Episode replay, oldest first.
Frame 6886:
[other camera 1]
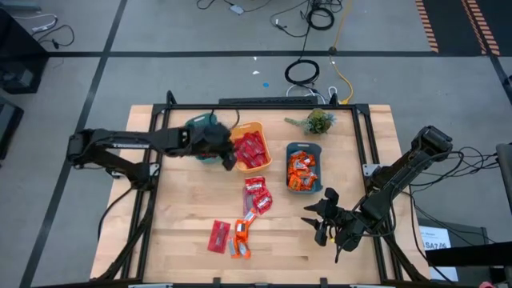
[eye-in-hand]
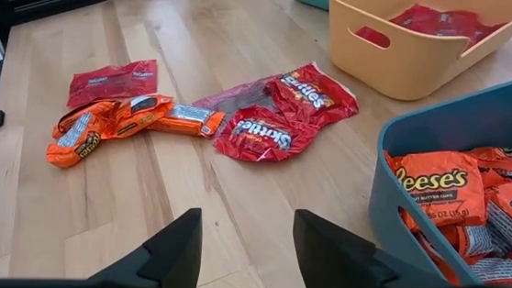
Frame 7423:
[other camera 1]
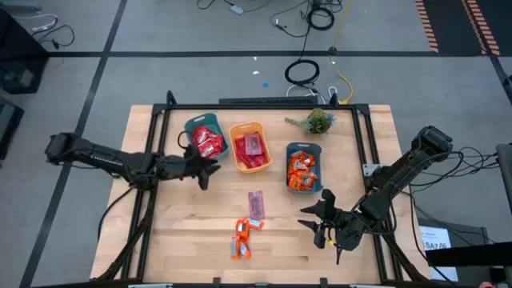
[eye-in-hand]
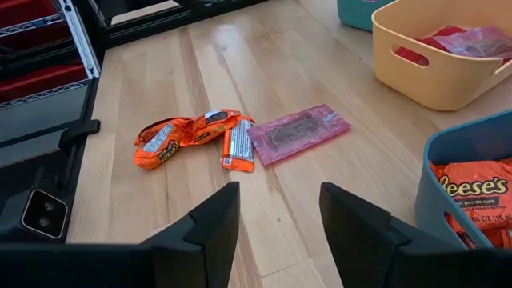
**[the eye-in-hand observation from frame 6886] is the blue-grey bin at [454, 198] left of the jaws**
No.

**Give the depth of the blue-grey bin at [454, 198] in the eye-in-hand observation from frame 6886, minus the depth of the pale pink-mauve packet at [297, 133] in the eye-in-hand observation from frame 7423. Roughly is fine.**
-13 cm.

